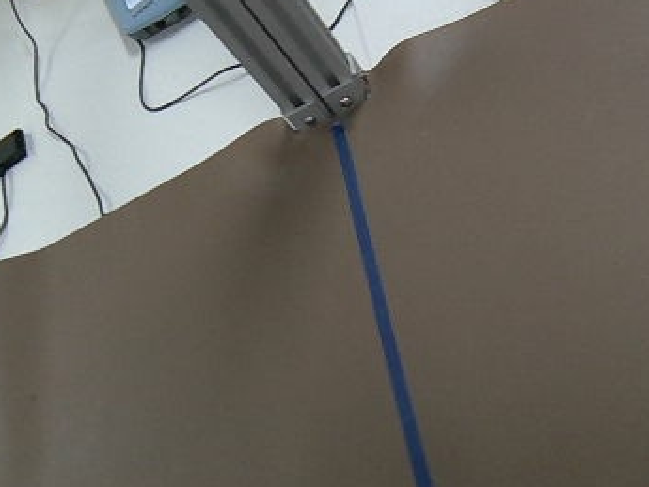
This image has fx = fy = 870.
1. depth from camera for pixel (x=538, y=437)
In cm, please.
48.6 cm.
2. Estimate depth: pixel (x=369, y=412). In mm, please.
552 mm.
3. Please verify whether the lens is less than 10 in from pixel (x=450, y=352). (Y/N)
N.
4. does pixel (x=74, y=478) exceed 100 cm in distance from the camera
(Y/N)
N.
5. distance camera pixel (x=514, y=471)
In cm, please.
48.3 cm.
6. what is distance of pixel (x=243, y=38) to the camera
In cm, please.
62.4 cm.
